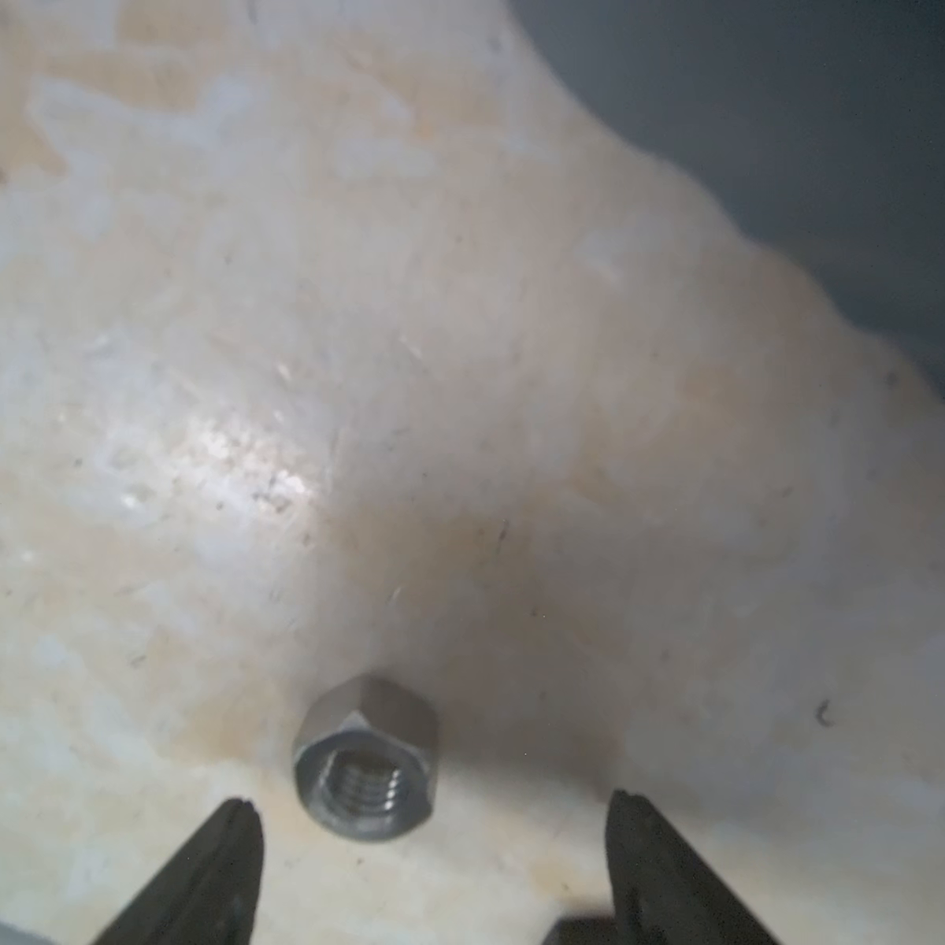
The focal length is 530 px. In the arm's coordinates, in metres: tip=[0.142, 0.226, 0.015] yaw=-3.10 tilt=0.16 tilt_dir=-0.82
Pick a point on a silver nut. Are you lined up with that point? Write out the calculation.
Silver nut: pixel (365, 743)
Where the gripper would land: (441, 801)
Gap right in the image ≈ -0.012 m
Gap up in the image ≈ 0.013 m
Image right, in the arm's axes = (cos(yaw), sin(yaw)) = (cos(-3.10), sin(-3.10)) = (-0.999, -0.042)
Image up, in the arm's axes = (-sin(yaw), cos(yaw)) = (0.042, -0.999)
Move = gap right × image right + gap up × image up = -0.012 × (-0.999, -0.042) + 0.013 × (0.042, -0.999) = (0.013, -0.012) m
New position = tip + move = (0.142, 0.226) + (0.013, -0.012) = (0.155, 0.214) m
Distance to move = √(0.013² + (-0.012)²) = 0.018 m
Lined up (within 0.02 m)? 0.018 < 0.02, so yes
